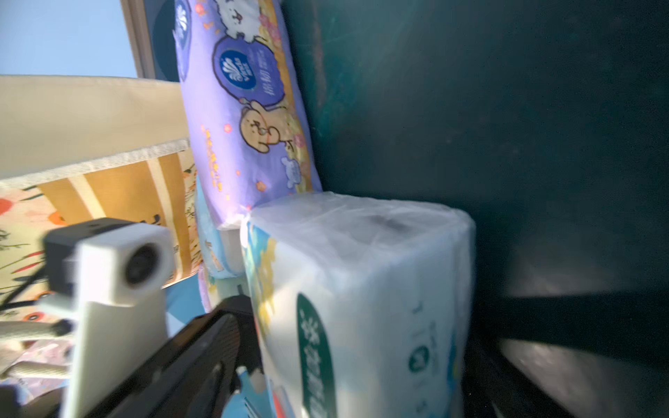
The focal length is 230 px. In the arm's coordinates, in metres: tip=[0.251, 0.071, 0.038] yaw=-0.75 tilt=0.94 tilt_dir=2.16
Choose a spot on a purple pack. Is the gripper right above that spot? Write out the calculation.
Purple pack: at (250, 108)
Spot straight below the gripper: (345, 338)
Gap right in the image ≈ -0.073 m
Gap up in the image ≈ 0.085 m
Image right, in the arm's axes = (cos(yaw), sin(yaw)) = (cos(-0.75), sin(-0.75)) = (0.732, -0.682)
Image up, in the arm's axes = (-sin(yaw), cos(yaw)) = (0.682, 0.732)
Move = gap right × image right + gap up × image up = -0.073 × (0.732, -0.682) + 0.085 × (0.682, 0.732) = (0.005, 0.112) m
New position = tip + move = (0.251, 0.071) + (0.005, 0.112) = (0.256, 0.183) m
Length of the move = √(0.005² + 0.112²) = 0.112 m
Lined up (within 0.02 m)? 0.112 ≥ 0.02, so no
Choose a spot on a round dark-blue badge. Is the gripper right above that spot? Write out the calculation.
Round dark-blue badge: at (241, 70)
Spot straight below the gripper: (345, 338)
Gap right in the image ≈ -0.081 m
Gap up in the image ≈ 0.104 m
Image right, in the arm's axes = (cos(yaw), sin(yaw)) = (cos(-0.75), sin(-0.75)) = (0.732, -0.682)
Image up, in the arm's axes = (-sin(yaw), cos(yaw)) = (0.682, 0.732)
Move = gap right × image right + gap up × image up = -0.081 × (0.732, -0.682) + 0.104 × (0.682, 0.732) = (0.012, 0.131) m
New position = tip + move = (0.251, 0.071) + (0.012, 0.131) = (0.263, 0.202) m
Length of the move = √(0.012² + 0.131²) = 0.132 m
Lined up (within 0.02 m)? 0.132 ≥ 0.02, so no
